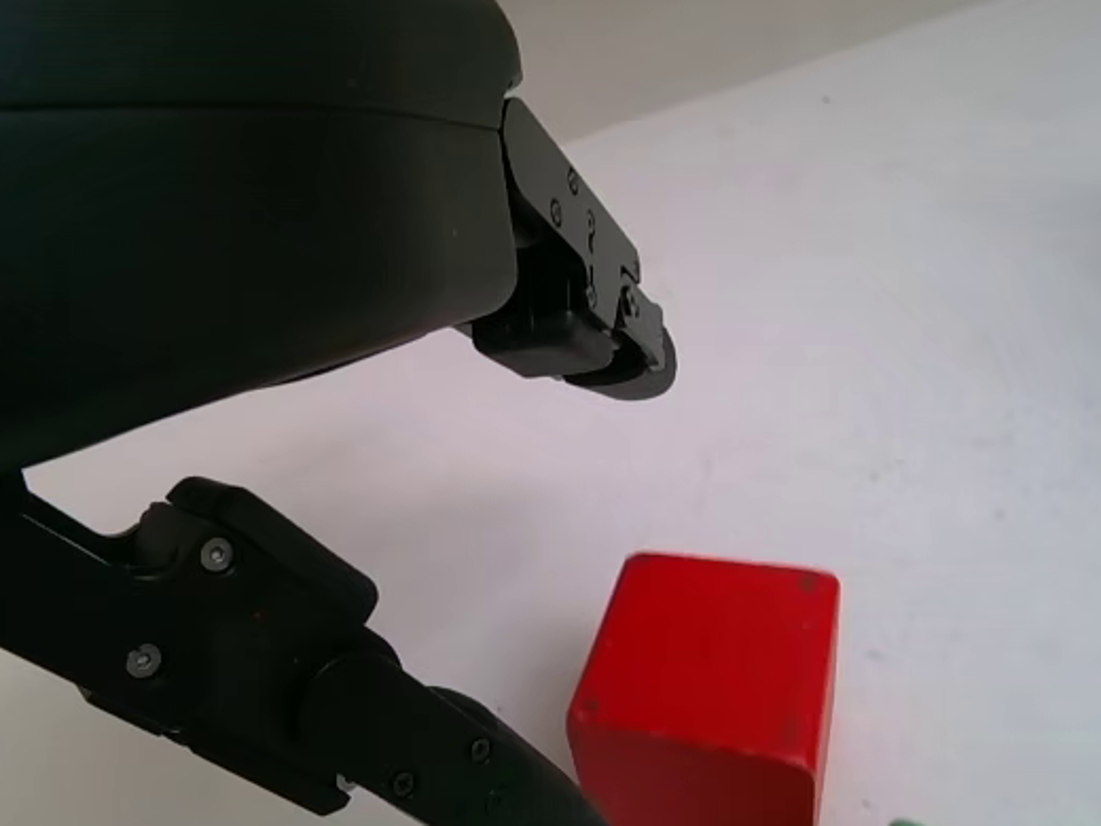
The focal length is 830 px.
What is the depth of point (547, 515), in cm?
29.6
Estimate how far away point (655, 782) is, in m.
0.176
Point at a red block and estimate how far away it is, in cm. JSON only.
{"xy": [706, 714], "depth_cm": 16.4}
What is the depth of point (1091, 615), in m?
0.213
